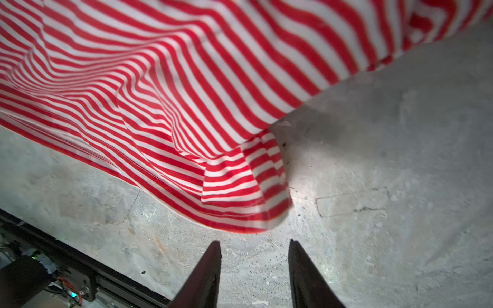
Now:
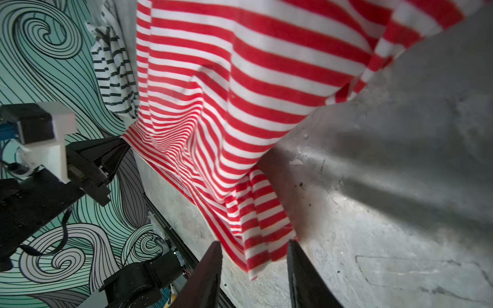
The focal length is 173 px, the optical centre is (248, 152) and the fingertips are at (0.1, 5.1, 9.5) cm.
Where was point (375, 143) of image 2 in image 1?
[353, 112]
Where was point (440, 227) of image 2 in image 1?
[375, 169]
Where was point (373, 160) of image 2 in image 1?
[348, 125]
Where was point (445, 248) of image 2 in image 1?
[374, 181]
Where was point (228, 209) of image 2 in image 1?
[215, 177]
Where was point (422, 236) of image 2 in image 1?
[364, 176]
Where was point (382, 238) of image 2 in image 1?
[340, 181]
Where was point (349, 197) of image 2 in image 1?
[324, 153]
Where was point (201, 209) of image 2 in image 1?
[138, 180]
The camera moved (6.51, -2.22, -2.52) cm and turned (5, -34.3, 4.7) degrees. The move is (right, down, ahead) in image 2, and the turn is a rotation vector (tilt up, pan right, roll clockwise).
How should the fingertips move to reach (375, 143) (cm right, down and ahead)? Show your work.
Same point in image 1: (353, 112)
Lens distortion: small
With the camera's turn undone = (353, 112) rotated by (-5, 34.3, -4.7) degrees = (607, 72)
Disparity in x = 607 - 375 = 232 px
Pixels from centre = 607 - 248 = 359 px
Depth = (focal length * move right - pixels from centre * move ahead) / disparity = (173 * 6.51 - 359 * (-2.52)) / 232 = (1126.23 - (-904.68)) / 232 = 2030.91 / 232 = 8.8 cm
Right of the camera = (x - centre x) * depth / focal length = (375 - 248) * 8.8 / 173 = 6.5 cm
Down from the camera = (y - centre y) * depth / focal length = (143 - 152) * 8.8 / 173 = -0.5 cm
Offset = (right, down, depth) - fingertips = (6.5, -0.5, 8.8) - (0.1, 5.1, 9.5) = (6.4, -5.6, -0.7) cm
Would the fingertips close on that exact spot? no
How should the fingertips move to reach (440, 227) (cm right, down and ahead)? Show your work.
Same point in image 1: (375, 169)
Lens distortion: small
With the camera's turn undone = (375, 169) rotated by (-5, 34.3, -4.7) degrees = (753, 187)
Disparity in x = 753 - 440 = 313 px
Pixels from centre = 753 - 248 = 505 px
Depth = (focal length * move right - pixels from centre * move ahead) / disparity = (173 * 6.51 - 505 * (-2.52)) / 313 = (1126.23 - (-1272.6)) / 313 = 2398.83 / 313 = 7.7 cm
Right of the camera: about 8.5 cm
Down from the camera: about 3.1 cm
Offset = (right, down, depth) - fingertips = (8.5, 3.1, 7.7) - (0.1, 5.1, 9.5) = (8.4, -2.0, -1.8) cm
Would the fingertips close on that exact spot? no
